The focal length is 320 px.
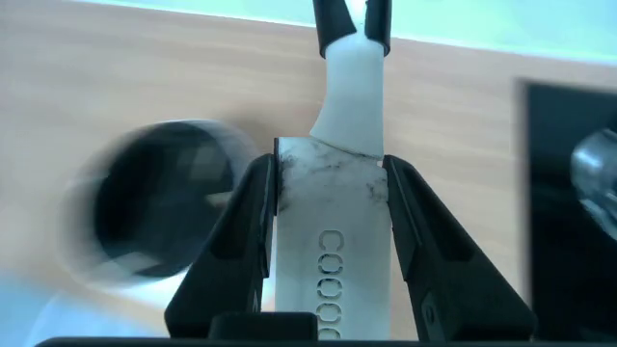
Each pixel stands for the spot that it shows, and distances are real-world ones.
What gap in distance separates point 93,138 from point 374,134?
646mm

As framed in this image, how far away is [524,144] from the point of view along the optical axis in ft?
1.698

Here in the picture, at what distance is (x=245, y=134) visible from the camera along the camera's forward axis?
57.3 centimetres

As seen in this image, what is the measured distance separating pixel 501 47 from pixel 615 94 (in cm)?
19.6

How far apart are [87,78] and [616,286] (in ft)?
3.286

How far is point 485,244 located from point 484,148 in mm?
169

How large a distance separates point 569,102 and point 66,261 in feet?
2.809

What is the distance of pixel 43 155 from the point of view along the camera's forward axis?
0.588 meters

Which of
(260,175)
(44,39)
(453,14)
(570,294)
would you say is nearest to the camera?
(260,175)

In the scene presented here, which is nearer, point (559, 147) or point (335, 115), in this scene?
point (335, 115)

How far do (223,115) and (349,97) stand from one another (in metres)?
0.517

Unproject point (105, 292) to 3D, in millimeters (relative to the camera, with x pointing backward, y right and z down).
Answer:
(-445, -286, 172)

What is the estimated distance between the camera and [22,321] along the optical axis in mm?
447

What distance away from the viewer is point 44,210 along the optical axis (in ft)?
1.718

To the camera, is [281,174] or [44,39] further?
[44,39]

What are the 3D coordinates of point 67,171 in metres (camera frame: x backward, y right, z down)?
(-0.563, -0.429, -0.001)

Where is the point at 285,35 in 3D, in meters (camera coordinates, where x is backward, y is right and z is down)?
(-0.709, -0.047, -0.308)

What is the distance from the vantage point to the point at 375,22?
126mm

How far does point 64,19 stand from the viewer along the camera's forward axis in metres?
0.837

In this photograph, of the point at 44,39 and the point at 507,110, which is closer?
the point at 507,110

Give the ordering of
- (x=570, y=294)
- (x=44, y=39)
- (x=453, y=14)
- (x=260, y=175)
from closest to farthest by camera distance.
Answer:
(x=260, y=175) → (x=570, y=294) → (x=453, y=14) → (x=44, y=39)

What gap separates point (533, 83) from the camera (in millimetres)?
561

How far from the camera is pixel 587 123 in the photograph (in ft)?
1.686
